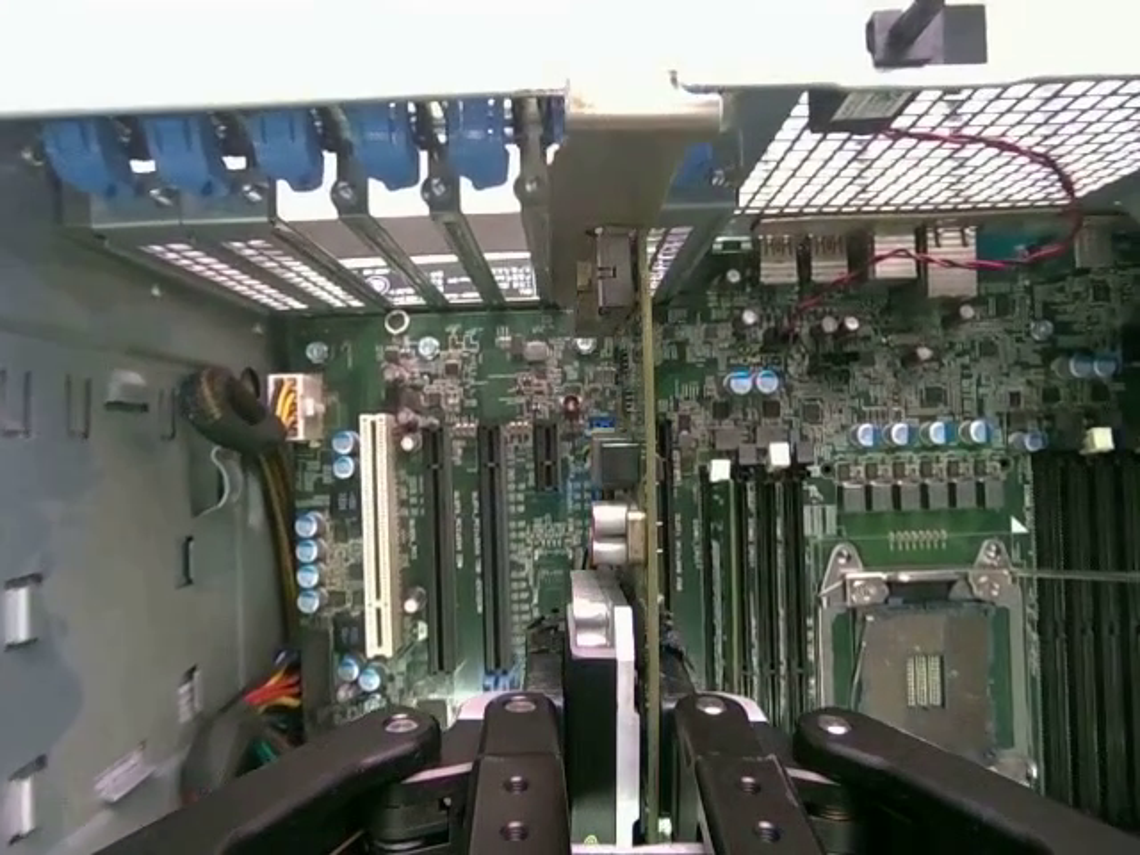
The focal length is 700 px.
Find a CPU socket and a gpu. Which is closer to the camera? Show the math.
CPU socket: pixel (927, 661), depth ≈ 25.7 cm
Gpu: pixel (610, 677), depth ≈ 11.7 cm
Comparison: 11.7 < 25.7
Closer to the camera: gpu
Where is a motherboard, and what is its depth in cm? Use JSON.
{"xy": [537, 410], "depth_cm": 26.1}
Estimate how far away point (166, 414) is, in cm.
19.5
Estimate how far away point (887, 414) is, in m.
0.260
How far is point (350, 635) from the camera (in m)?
0.255
